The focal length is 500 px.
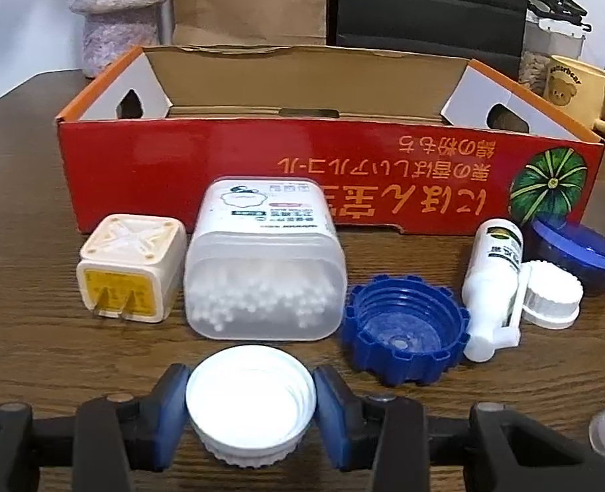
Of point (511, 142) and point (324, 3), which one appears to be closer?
point (511, 142)

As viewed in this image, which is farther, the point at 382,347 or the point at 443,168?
the point at 443,168

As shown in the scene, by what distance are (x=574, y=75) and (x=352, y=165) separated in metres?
0.46

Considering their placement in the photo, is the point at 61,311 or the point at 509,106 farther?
the point at 509,106

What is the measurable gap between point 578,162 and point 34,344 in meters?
0.32

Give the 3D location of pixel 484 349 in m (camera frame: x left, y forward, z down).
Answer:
(-0.078, 0.197, 0.043)

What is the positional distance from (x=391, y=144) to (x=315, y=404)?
0.16 m

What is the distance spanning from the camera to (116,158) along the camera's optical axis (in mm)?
247

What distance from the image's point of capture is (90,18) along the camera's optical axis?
55.3 centimetres

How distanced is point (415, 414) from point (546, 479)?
0.04 meters

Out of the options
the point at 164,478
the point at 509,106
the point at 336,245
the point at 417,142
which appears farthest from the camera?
the point at 509,106

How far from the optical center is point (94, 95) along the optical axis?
0.29 metres

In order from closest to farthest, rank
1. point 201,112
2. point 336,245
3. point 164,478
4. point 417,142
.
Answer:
point 164,478 < point 336,245 < point 417,142 < point 201,112

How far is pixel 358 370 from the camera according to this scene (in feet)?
0.66

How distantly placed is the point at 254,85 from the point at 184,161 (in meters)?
0.24

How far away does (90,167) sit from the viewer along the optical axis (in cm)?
24.9

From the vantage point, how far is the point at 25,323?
208 millimetres

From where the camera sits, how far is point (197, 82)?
0.45m

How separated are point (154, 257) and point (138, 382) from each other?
54mm

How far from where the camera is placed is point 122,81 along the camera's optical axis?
34.9 cm

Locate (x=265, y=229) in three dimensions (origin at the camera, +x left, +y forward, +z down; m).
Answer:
(0.015, 0.206, -0.007)

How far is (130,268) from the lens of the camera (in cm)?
19.9

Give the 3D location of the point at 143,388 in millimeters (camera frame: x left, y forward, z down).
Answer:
(63, 185, 57)
